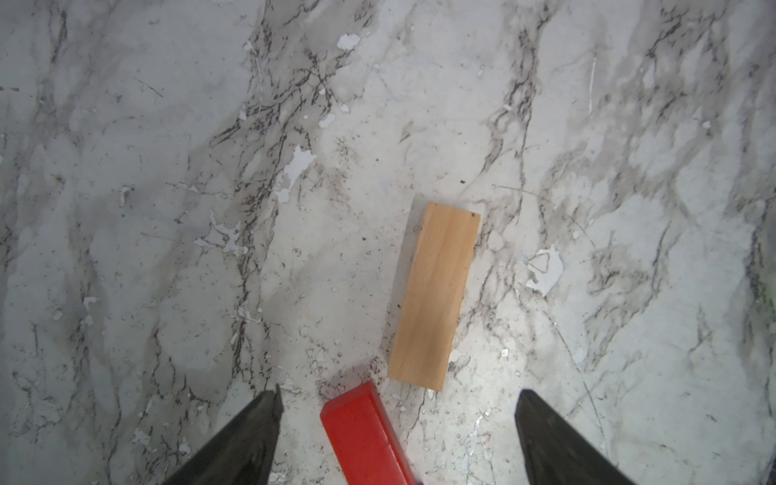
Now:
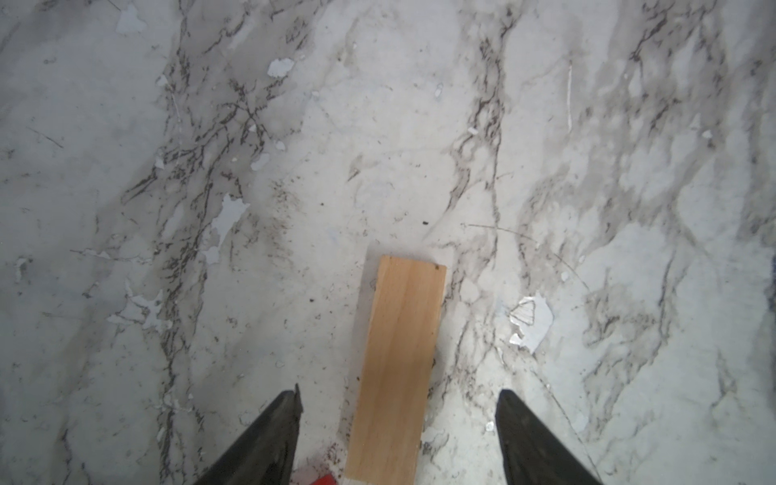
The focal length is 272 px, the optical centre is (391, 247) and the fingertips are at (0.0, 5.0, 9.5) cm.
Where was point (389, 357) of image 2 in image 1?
[429, 285]
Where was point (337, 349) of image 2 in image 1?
[383, 280]
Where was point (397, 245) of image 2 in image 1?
[438, 199]
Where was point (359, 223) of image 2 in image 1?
[407, 178]
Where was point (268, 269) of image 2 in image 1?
[329, 211]
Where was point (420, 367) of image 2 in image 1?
[454, 295]
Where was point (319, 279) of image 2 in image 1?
[370, 221]
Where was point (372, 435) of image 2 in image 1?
[412, 346]
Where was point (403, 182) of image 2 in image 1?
[446, 146]
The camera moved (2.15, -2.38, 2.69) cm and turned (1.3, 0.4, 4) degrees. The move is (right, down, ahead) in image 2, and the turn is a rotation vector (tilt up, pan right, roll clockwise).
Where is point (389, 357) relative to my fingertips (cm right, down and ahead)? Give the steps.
Same point in image 1: (429, 285)
Lens distortion: small
With the camera's turn undone = (429, 285) rotated by (-1.3, -0.4, -4) degrees = (430, 289)
Shift in y = 289 - 357 = -68 px
Pixels from centre = 289 - 247 = 42 px
Depth = (focal length · move down - pixels from centre · move ahead) / shift = (272 · (-2.38) - 42 · 2.69) / (-68) = (-647.36 - 112.98) / (-68) = -760.34 / (-68) = 11.2 cm
Right of the camera ≈ -0.1 cm
Down from the camera ≈ 4.3 cm
Offset = (right, down, depth) - fingertips = (-0.1, 4.3, 11.2) - (0.0, 5.0, 9.5) = (-0.1, -0.7, 1.7) cm
Is that point where the fingertips would close? no
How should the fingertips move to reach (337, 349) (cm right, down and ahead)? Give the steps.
Same point in image 1: (383, 280)
Lens distortion: small
With the camera's turn undone = (383, 280) rotated by (-1.3, -0.4, -4) degrees = (384, 287)
Shift in y = 287 - 349 = -62 px
Pixels from centre = 287 - 247 = 40 px
Depth = (focal length · move down - pixels from centre · move ahead) / shift = (272 · (-2.38) - 40 · 2.69) / (-62) = (-647.36 - 107.6) / (-62) = -754.96 / (-62) = 12.2 cm
Right of the camera ≈ -2.4 cm
Down from the camera ≈ 4.3 cm
Offset = (right, down, depth) - fingertips = (-2.4, 4.3, 12.2) - (0.0, 5.0, 9.5) = (-2.4, -0.7, 2.7) cm
Is that point where the fingertips would close? no
